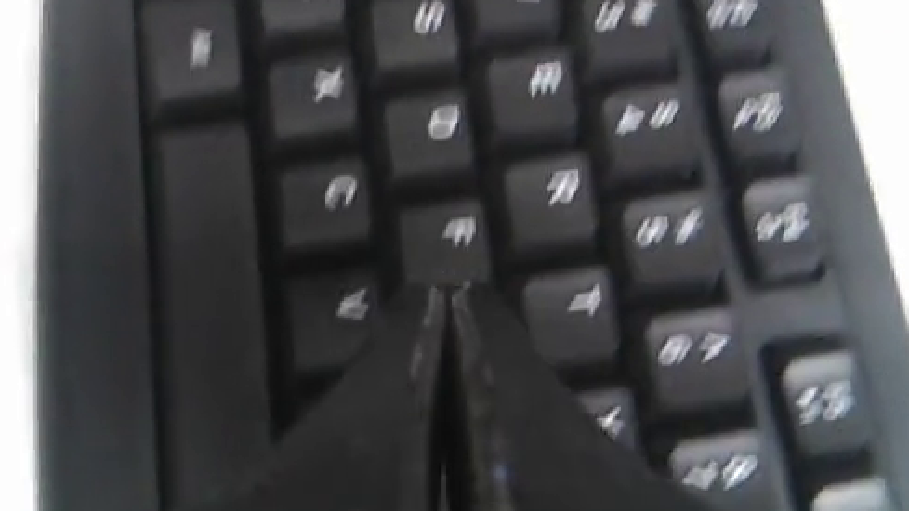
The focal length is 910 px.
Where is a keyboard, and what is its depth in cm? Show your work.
Pixel: (203, 292)
Edges: (41, 182), (867, 182)
Span in pixels = 867 - 41 = 826 px
Physical span ≈ 14.1 cm
Depth = focal length * physical span / span in pixels = 910 * 14.1 / 826 = 15.5 cm
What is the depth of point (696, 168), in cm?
15.6
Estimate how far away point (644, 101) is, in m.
0.157
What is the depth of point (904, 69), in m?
0.183
